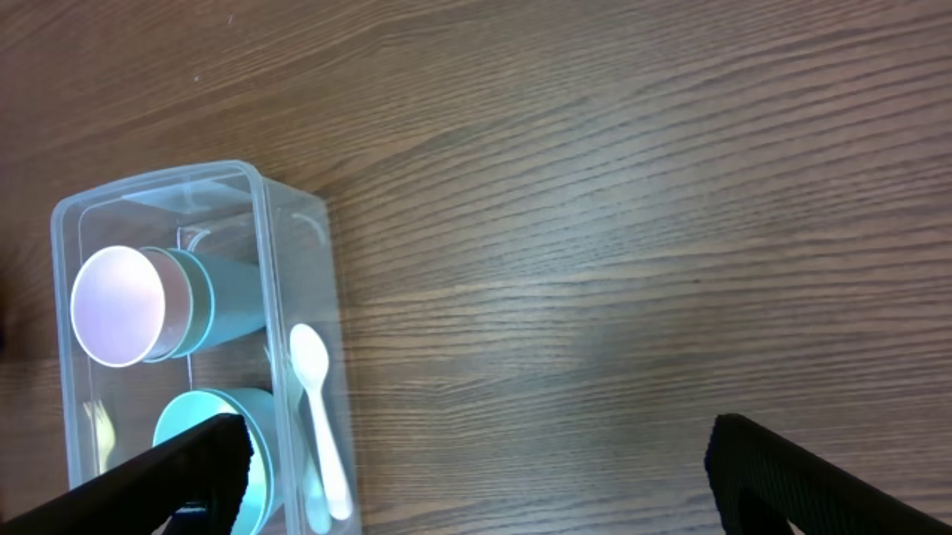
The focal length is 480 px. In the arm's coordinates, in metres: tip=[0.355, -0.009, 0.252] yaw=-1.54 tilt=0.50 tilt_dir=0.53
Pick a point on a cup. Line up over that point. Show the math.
Cup: at (130, 299)
Spot straight below the gripper: (566, 318)
Gap right in the image: about -0.257 m
Gap up in the image: about 0.015 m
Image right, in the arm's axes = (cos(yaw), sin(yaw)) = (cos(-1.54), sin(-1.54)) = (0.031, -1.000)
Image up, in the arm's axes = (-sin(yaw), cos(yaw)) = (1.000, 0.031)
Move = gap right * image right + gap up * image up = -0.257 * (0.031, -1.000) + 0.015 * (1.000, 0.031) = (0.007, 0.257) m
Goal = tip + move = (0.355, -0.009) + (0.007, 0.257) = (0.362, 0.248) m
Distance to move = sqrt(0.007^2 + 0.257^2) = 0.257 m
Lined up already (within 0.02 m)? 0.257 >= 0.02, so no
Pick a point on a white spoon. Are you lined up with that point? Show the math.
White spoon: at (308, 349)
Spot straight below the gripper: (566, 318)
Gap right in the image: about -0.198 m
Gap up in the image: about -0.030 m
Image right, in the arm's axes = (cos(yaw), sin(yaw)) = (cos(-1.54), sin(-1.54)) = (0.031, -1.000)
Image up, in the arm's axes = (-sin(yaw), cos(yaw)) = (1.000, 0.031)
Move = gap right * image right + gap up * image up = -0.198 * (0.031, -1.000) + (-0.030) * (1.000, 0.031) = (-0.036, 0.197) m
Goal = tip + move = (0.355, -0.009) + (-0.036, 0.197) = (0.319, 0.188) m
Distance to move = sqrt((-0.036)^2 + 0.197^2) = 0.200 m
Lined up (within 0.02 m)? 0.200 >= 0.02, so no
